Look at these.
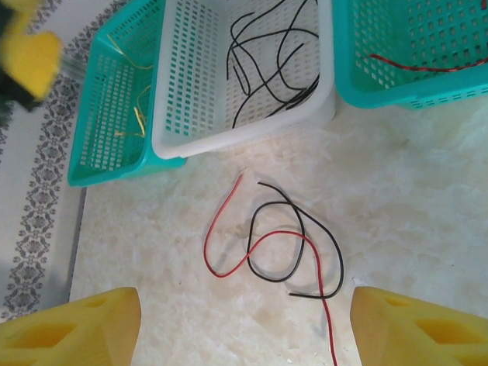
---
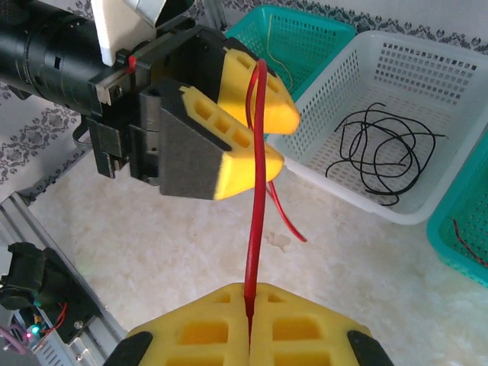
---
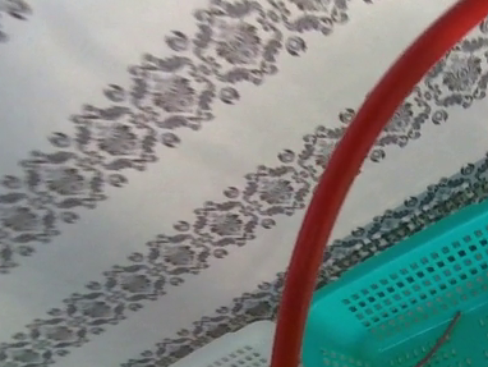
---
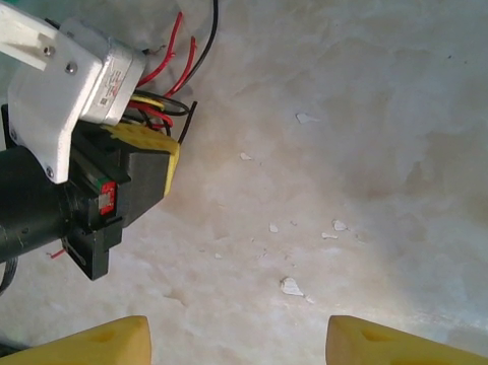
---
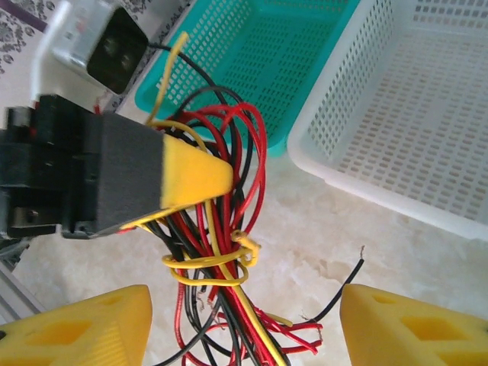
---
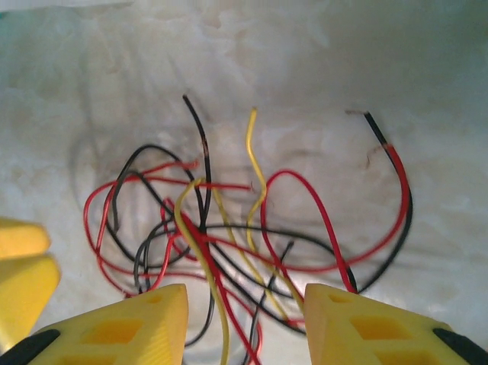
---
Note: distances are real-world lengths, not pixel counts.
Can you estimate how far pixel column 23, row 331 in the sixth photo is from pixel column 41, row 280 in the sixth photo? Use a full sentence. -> The real-world distance between pixel column 41, row 280 in the sixth photo and pixel column 23, row 331 in the sixth photo is approximately 2.1 cm.
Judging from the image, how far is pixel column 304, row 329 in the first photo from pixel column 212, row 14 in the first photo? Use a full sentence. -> The distance separating pixel column 304, row 329 in the first photo and pixel column 212, row 14 in the first photo is roughly 51.1 cm.
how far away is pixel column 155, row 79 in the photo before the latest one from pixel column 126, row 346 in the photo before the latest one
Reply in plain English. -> Straight-line distance, pixel column 126, row 346 in the photo before the latest one to pixel column 155, row 79 in the photo before the latest one: 46.6 cm.
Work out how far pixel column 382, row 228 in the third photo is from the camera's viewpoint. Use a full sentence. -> The distance between the camera and pixel column 382, row 228 in the third photo comes out to 50.8 cm.
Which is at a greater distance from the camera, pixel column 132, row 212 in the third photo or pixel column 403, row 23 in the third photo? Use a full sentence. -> Of pixel column 132, row 212 in the third photo and pixel column 403, row 23 in the third photo, the one with the larger depth is pixel column 132, row 212 in the third photo.
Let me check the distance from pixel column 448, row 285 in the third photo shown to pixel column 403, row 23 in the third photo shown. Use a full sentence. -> The actual distance between pixel column 448, row 285 in the third photo shown and pixel column 403, row 23 in the third photo shown is close to 25.2 cm.
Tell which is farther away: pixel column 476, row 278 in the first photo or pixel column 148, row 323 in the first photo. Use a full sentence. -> Of pixel column 476, row 278 in the first photo and pixel column 148, row 323 in the first photo, the one with the larger depth is pixel column 148, row 323 in the first photo.
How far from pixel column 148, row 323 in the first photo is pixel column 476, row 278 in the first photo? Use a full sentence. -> Taking depth into account, pixel column 476, row 278 in the first photo and pixel column 148, row 323 in the first photo are 46.6 cm apart.
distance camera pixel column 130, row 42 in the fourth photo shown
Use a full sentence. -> Along the camera's viewing axis, pixel column 130, row 42 in the fourth photo shown is 33.7 cm out.
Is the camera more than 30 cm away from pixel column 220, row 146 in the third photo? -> yes
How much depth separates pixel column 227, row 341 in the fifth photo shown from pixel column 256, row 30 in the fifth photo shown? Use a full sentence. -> The offset in depth of pixel column 256, row 30 in the fifth photo shown relative to pixel column 227, row 341 in the fifth photo shown is 18.2 cm.
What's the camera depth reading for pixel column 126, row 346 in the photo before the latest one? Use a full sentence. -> Relative to the camera, pixel column 126, row 346 in the photo before the latest one sits at a depth of 7.6 cm.
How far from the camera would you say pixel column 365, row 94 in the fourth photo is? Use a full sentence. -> The scene depth at pixel column 365, row 94 in the fourth photo is 23.8 cm.
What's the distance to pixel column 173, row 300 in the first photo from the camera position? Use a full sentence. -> The camera sees pixel column 173, row 300 in the first photo at a depth of 48.3 cm.
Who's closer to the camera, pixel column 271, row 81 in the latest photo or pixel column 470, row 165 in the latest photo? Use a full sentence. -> The nearer to the camera, of pixel column 271, row 81 in the latest photo and pixel column 470, row 165 in the latest photo, is pixel column 470, row 165 in the latest photo.
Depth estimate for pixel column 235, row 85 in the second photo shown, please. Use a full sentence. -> Seen from the camera, pixel column 235, row 85 in the second photo shown lies at a depth of 19.3 cm.
